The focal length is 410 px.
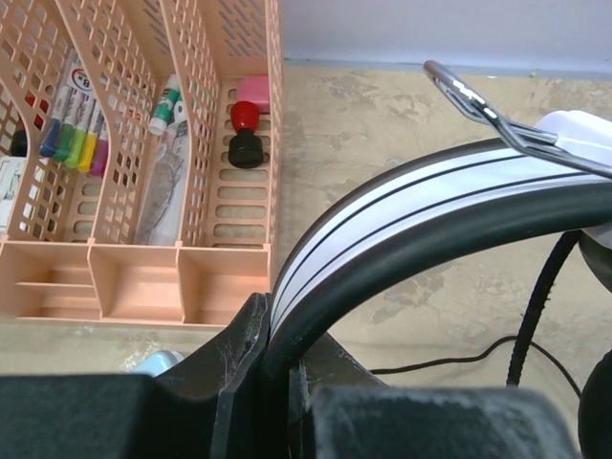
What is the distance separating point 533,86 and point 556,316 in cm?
30.9

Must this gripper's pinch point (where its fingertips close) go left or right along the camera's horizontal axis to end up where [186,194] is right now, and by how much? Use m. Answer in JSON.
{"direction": "left", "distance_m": 0.105}

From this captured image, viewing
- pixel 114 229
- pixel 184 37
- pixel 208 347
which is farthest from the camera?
pixel 114 229

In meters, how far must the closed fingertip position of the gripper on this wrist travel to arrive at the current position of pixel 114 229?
0.332

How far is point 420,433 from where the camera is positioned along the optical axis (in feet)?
0.101

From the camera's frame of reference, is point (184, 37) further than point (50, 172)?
No

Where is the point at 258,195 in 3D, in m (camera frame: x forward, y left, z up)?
(0.486, 0.056, 0.040)

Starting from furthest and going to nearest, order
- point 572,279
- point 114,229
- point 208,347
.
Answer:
point 572,279, point 114,229, point 208,347

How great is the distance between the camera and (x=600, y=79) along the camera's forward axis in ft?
1.830

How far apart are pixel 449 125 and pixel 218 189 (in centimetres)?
30.3

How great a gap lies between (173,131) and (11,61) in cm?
16.3

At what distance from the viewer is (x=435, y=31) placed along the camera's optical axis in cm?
52.2

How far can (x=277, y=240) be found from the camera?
0.461 meters

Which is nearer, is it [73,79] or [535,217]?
[535,217]

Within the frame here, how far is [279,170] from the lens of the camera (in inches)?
18.62

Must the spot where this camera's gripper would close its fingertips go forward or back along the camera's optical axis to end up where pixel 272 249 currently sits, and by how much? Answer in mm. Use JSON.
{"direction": "forward", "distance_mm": 241}

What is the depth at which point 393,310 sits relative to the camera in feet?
1.446

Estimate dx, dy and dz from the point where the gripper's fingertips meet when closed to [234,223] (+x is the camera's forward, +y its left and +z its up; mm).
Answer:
(321, 73, 33)

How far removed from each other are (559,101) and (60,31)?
2.017 ft

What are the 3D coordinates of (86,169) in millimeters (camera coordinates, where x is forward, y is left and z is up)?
(440, 237, 64)

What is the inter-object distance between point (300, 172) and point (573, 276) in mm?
331

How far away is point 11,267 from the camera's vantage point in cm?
37.7

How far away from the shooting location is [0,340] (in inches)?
16.63

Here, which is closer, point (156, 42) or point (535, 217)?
point (535, 217)

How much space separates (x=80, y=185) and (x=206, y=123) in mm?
169

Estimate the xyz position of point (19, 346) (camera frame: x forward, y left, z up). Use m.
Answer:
(0.421, 0.298, -0.122)

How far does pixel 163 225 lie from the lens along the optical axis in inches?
16.96
